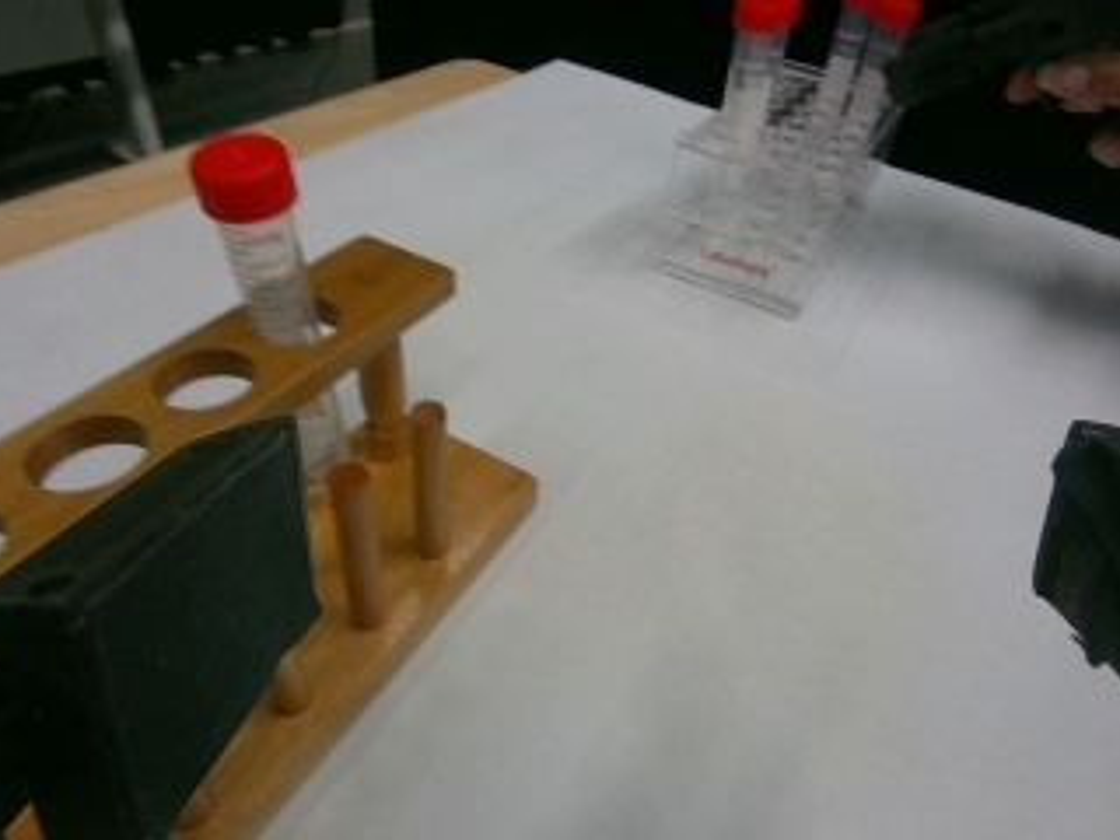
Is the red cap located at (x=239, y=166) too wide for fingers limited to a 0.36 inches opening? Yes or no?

Yes.

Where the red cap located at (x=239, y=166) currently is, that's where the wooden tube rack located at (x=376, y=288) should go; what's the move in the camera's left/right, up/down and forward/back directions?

Left: 0.5 inches, up: 0.7 inches, back: 2.1 inches.

